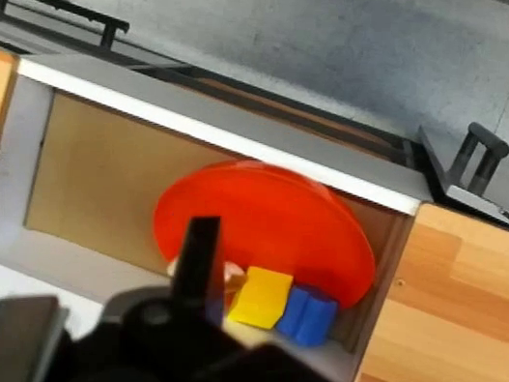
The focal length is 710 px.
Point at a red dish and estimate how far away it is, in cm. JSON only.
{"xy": [277, 225], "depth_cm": 59.6}
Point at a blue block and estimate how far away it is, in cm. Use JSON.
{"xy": [308, 317], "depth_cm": 60.3}
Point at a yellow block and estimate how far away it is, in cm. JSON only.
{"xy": [262, 296], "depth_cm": 61.7}
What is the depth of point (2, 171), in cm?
61.3
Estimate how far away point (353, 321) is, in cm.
61.7
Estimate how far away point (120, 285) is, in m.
0.621
